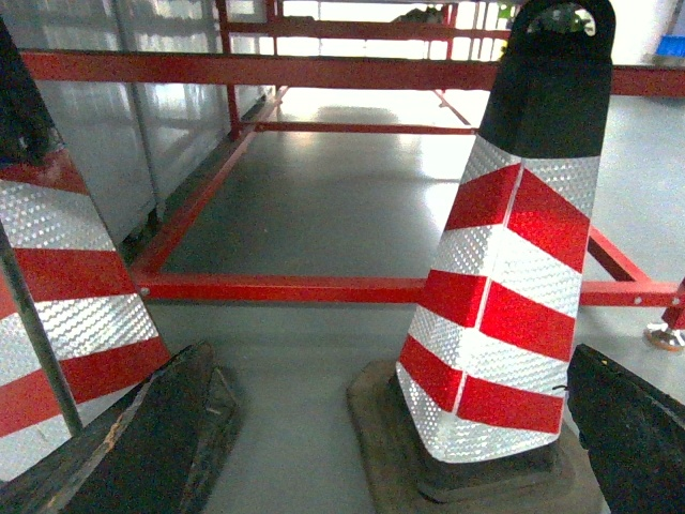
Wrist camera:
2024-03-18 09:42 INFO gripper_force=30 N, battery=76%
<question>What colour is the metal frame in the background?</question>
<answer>Red.</answer>
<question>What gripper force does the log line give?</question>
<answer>30 N.</answer>
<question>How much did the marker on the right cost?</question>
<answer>Can't tell from the photo.</answer>
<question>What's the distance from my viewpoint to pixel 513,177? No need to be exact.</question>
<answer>About 455 millimeters.</answer>
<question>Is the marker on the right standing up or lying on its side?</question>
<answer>It is standing up, though it looks tilted in the picture.</answer>
